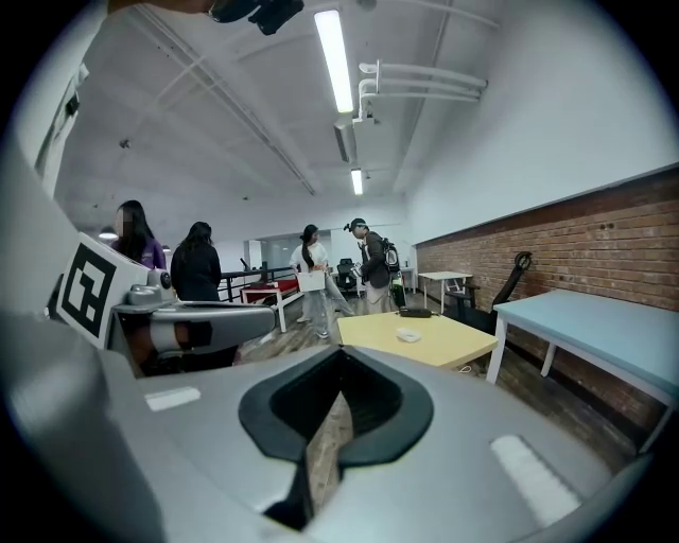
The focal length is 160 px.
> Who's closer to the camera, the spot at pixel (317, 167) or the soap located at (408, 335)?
The soap located at (408, 335).
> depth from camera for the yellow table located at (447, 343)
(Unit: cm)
54.0cm.
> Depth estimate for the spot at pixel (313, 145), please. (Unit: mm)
2734mm.
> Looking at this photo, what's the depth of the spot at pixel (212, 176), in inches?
125.7in.
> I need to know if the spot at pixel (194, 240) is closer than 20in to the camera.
No.
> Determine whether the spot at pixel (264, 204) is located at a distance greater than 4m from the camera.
Yes.
